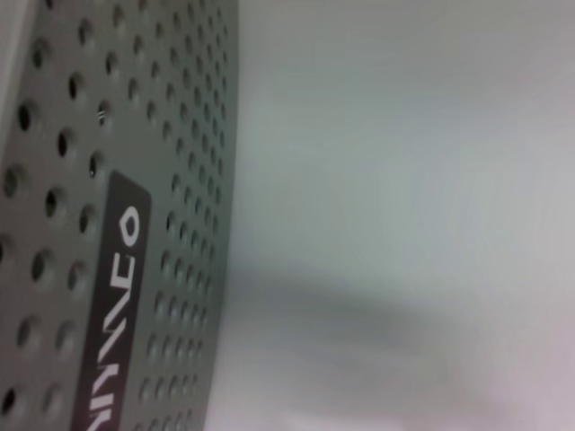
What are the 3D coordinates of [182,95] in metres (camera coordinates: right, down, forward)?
(-0.026, -0.033, 0.148)

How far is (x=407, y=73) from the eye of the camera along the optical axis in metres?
0.224

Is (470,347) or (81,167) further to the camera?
(470,347)

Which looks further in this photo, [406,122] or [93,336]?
[406,122]

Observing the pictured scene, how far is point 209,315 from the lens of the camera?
0.595ft

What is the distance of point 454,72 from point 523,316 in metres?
0.099

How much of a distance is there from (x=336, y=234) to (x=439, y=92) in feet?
0.234

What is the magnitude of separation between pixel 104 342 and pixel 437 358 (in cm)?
12.9

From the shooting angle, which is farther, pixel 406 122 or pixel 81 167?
pixel 406 122

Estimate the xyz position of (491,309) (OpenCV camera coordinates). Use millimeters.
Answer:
(75, 32, 198)

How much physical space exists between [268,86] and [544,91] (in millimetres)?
109

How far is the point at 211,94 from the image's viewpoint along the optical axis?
17.6cm

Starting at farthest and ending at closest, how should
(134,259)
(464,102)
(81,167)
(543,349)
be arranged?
1. (464,102)
2. (543,349)
3. (134,259)
4. (81,167)

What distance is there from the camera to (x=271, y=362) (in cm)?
20.2

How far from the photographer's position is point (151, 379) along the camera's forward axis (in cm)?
13.4

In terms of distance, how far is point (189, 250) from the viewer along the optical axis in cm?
15.6

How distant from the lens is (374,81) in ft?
0.738

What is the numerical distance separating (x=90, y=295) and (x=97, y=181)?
21mm

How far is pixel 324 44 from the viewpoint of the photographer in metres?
0.232

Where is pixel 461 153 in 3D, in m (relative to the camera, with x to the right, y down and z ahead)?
(0.070, -0.025, 0.213)

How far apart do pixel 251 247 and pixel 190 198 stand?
61mm

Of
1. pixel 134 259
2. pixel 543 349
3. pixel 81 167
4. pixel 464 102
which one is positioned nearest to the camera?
pixel 81 167

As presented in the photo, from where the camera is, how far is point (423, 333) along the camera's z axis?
0.651 ft
